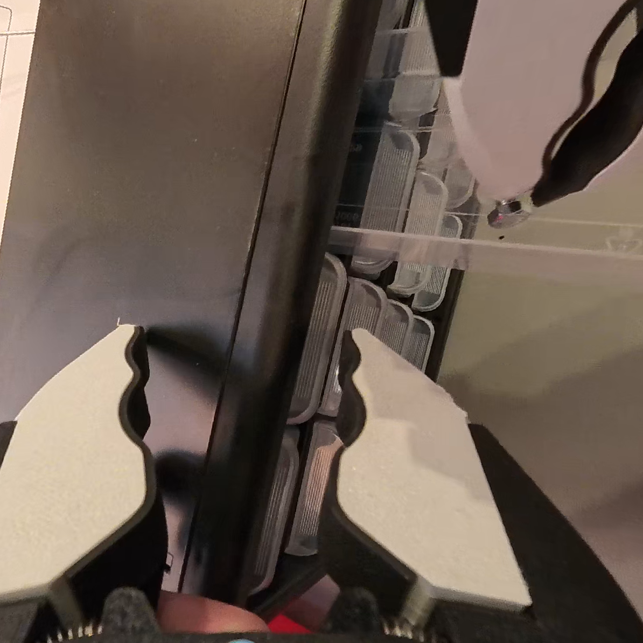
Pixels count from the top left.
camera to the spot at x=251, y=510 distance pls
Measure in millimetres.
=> 116mm.
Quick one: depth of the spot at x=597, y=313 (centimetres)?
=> 28.0cm.
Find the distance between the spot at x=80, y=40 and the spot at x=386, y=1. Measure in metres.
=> 0.116m.
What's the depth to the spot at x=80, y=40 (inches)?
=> 6.7in.
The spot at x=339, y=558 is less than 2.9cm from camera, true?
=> Nope.
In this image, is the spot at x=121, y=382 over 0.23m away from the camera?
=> Nope.
